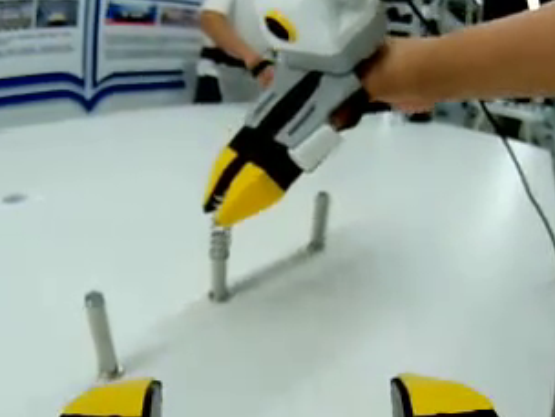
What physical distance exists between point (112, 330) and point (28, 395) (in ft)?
0.267

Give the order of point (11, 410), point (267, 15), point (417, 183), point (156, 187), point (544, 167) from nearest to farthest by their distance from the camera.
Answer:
point (11, 410), point (267, 15), point (156, 187), point (417, 183), point (544, 167)

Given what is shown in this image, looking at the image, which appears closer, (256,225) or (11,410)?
(11,410)

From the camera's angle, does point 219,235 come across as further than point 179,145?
No

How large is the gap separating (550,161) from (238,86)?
1.210 m

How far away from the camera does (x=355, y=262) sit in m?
0.371

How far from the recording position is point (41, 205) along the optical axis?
424 mm

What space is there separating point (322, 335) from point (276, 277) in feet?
0.271

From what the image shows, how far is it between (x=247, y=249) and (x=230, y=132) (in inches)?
22.71

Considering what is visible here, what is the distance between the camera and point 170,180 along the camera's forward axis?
0.551 meters

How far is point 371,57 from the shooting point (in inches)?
9.76

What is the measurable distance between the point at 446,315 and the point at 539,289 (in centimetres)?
13.8

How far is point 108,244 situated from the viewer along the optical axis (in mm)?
358

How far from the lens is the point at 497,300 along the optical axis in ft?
1.031

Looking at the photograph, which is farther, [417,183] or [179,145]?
[179,145]

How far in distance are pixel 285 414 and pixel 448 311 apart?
17.5 cm

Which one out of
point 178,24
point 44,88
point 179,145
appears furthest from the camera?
point 178,24

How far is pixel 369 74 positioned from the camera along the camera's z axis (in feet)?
0.809

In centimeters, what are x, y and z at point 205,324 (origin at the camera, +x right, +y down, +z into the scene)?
(-5.2, 8.4, 26.7)

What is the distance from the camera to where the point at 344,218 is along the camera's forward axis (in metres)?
0.470

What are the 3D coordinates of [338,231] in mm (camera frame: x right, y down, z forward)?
(70, 26, 437)

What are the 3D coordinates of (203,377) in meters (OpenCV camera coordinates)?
(-0.045, 0.103, 0.218)

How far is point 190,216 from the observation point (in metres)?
0.441
